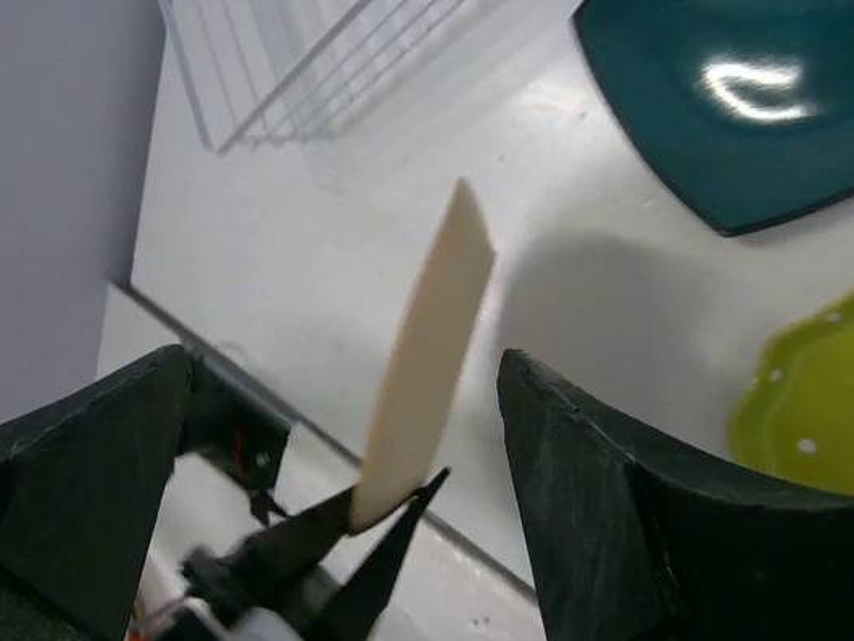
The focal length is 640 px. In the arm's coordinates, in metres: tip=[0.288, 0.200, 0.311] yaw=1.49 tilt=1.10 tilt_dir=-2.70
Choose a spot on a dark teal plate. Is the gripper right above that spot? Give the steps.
Dark teal plate: pixel (722, 34)
Where the gripper would land: (719, 316)
Offset right in the picture ≈ 0.010 m
Offset up in the picture ≈ 0.152 m
Picture right, in the arm's axes = (cos(yaw), sin(yaw)) = (cos(1.49), sin(1.49)) = (0.081, 0.997)
Picture up, in the arm's axes = (-sin(yaw), cos(yaw)) = (-0.997, 0.081)
Move = offset right · picture right + offset up · picture up = 0.010 · (0.081, 0.997) + 0.152 · (-0.997, 0.081) = (-0.151, 0.022) m
Goal = tip + move = (0.288, 0.200) + (-0.151, 0.022) = (0.137, 0.222) m
Length of the move = √((-0.151)² + 0.022²) = 0.153 m
Lined up (within 0.02 m)? 0.153 ≥ 0.02, so no
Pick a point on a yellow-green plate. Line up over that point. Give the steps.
Yellow-green plate: pixel (796, 429)
Where the gripper would land: (719, 316)
Offset right in the picture ≈ 0.039 m
Offset up in the picture ≈ -0.058 m
Picture right, in the arm's axes = (cos(yaw), sin(yaw)) = (cos(1.49), sin(1.49)) = (0.081, 0.997)
Picture up, in the arm's axes = (-sin(yaw), cos(yaw)) = (-0.997, 0.081)
Move = offset right · picture right + offset up · picture up = 0.039 · (0.081, 0.997) + (-0.058) · (-0.997, 0.081) = (0.061, 0.034) m
Goal = tip + move = (0.288, 0.200) + (0.061, 0.034) = (0.349, 0.234) m
Length of the move = √(0.061² + 0.034²) = 0.070 m
Lined up before the move (within 0.02 m)? 0.070 ≥ 0.02, so no
